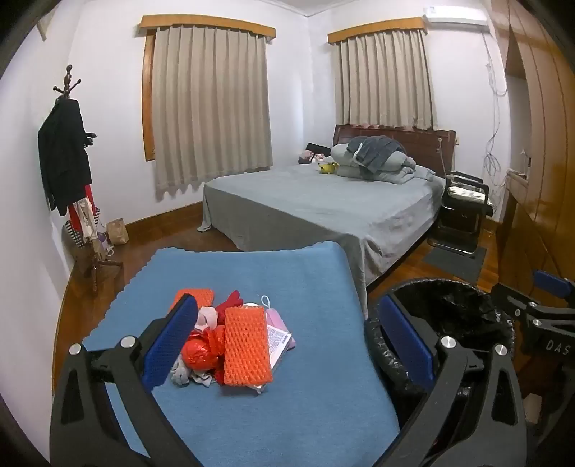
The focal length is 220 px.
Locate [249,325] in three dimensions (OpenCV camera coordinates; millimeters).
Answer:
(-66, 147, 335)

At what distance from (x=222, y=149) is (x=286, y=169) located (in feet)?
2.753

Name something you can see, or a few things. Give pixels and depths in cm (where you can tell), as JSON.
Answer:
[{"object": "bed", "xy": [323, 204], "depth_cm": 119.2}, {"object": "coat rack", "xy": [69, 80]}, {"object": "black chair", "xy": [463, 212]}, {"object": "blue cloth-covered table", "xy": [287, 402], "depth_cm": 25.1}, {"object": "wooden wardrobe", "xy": [539, 161]}]

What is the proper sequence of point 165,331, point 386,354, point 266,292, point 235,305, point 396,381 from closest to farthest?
point 165,331 < point 396,381 < point 386,354 < point 235,305 < point 266,292

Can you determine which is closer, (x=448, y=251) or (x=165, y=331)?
(x=165, y=331)

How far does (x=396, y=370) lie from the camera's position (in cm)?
26.2

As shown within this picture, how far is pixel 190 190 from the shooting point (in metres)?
2.428

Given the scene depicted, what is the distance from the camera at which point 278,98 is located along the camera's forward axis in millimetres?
2797

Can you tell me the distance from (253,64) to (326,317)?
10.258 feet

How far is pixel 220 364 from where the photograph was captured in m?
0.290

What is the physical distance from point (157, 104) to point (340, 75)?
8.317 feet

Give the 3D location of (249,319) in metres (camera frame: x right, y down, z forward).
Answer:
(-0.066, 0.139, 0.344)

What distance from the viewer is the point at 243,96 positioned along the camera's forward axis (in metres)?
2.388

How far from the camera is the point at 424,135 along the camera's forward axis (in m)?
2.095

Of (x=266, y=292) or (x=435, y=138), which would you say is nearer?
(x=266, y=292)

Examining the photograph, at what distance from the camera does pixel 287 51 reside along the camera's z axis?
8.367ft

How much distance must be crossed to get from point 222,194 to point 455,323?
1792 mm

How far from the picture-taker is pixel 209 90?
6.817ft
